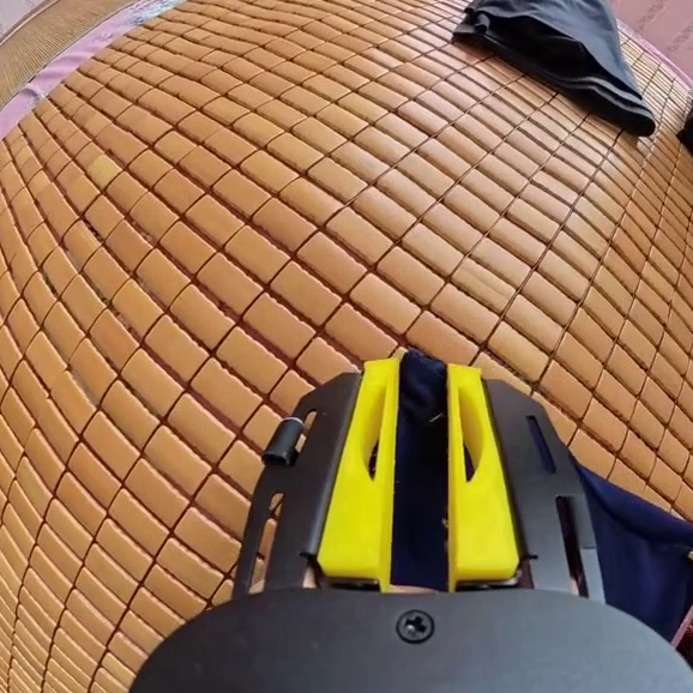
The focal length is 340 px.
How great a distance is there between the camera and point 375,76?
0.231 metres

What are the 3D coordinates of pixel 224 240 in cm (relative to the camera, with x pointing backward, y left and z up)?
(-19.2, 7.4, 6.2)

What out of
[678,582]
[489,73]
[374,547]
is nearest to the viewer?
[374,547]

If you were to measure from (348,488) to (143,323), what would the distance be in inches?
6.50

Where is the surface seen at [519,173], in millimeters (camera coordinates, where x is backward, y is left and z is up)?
(-209, -122, 132)

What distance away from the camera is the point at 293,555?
62 millimetres

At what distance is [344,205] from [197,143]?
0.125 metres

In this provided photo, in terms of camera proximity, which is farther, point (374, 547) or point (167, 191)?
point (167, 191)

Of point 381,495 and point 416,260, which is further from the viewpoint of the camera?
point 416,260

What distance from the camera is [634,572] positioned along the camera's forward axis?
0.452 feet

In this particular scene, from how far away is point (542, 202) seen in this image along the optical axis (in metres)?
0.203

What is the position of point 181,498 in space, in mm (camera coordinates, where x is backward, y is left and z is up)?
(-160, 91, -77)

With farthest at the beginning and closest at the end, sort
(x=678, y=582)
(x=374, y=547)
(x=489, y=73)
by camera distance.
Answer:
(x=489, y=73)
(x=678, y=582)
(x=374, y=547)

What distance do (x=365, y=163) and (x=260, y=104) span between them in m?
0.103

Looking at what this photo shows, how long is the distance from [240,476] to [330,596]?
0.414 ft

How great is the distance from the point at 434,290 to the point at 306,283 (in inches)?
2.83

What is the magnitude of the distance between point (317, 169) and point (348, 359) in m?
0.126

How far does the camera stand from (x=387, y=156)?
208 mm

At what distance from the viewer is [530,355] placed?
17.6cm

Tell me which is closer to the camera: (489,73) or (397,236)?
(397,236)

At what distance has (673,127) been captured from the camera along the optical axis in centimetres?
25.1

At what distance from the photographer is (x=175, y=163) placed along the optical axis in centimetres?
20.7

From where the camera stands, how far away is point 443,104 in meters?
0.224
